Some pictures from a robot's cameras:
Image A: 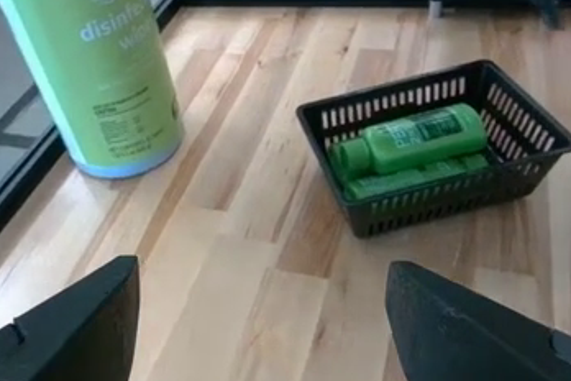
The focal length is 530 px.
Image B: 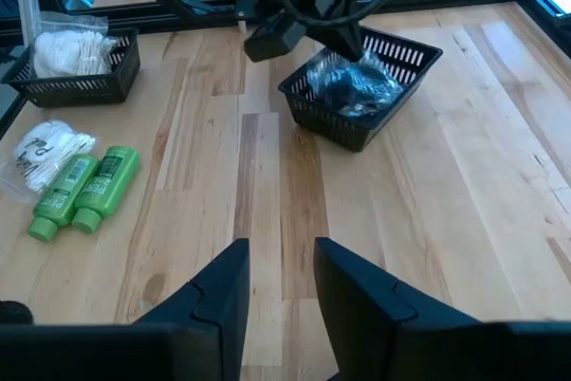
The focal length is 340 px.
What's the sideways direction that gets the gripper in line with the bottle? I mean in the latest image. Left
